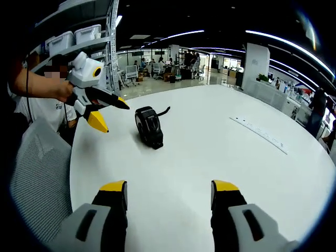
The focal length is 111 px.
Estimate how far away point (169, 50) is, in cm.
494.5
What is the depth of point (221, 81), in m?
4.46
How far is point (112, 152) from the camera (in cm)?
26.0
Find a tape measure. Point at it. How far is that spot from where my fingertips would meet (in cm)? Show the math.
Where the fingertips would meet: at (173, 180), depth: about 12.5 cm
Tape measure: at (149, 126), depth: about 25.5 cm
Ahead = object depth - fingertip depth = 25.5 - 12.5 = 13.0 cm
Right of the fingertips: about -5.0 cm
Down from the fingertips: about -6.8 cm
Total distance = sqrt(ahead^2 + right^2 + down^2) = sqrt(13.0^2 + (-5.0)^2 + (-6.8)^2) = 15.5 cm
